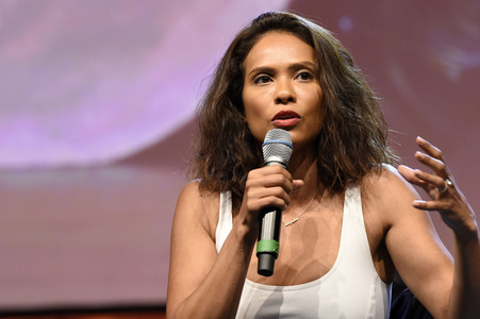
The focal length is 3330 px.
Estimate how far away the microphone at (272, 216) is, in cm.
535.0
